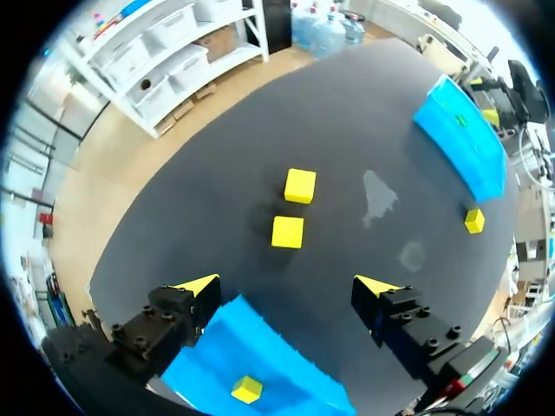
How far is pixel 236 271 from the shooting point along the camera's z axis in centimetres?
21.0

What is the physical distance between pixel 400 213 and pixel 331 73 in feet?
0.910

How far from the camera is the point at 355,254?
209 mm

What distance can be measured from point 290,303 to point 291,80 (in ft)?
1.140

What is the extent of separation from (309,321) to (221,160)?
0.241 m

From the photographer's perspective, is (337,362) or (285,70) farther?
(285,70)

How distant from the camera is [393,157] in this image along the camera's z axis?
23.1 centimetres

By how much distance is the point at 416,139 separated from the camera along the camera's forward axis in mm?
236

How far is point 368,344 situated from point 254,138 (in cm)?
33.6

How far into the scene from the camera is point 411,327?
0.155 ft

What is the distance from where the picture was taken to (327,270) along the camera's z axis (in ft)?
0.680

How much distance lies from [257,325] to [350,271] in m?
0.126

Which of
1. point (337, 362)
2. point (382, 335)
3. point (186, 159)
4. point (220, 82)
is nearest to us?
point (382, 335)

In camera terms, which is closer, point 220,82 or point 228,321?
point 228,321

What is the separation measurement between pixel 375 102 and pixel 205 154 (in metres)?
0.296

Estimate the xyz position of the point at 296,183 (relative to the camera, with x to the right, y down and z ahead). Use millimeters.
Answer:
(11, -31, 196)

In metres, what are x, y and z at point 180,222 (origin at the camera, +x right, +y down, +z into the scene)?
(-0.145, 0.015, 0.222)

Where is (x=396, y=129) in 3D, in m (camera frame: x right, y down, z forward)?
(0.184, -0.136, 0.240)

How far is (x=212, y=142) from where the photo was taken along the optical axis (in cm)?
24.1

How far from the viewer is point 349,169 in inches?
9.00

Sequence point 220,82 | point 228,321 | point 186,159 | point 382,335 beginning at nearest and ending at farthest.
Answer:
point 382,335 < point 228,321 < point 186,159 < point 220,82

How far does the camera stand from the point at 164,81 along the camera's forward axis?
0.752 metres

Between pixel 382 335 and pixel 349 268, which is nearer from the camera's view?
pixel 382 335
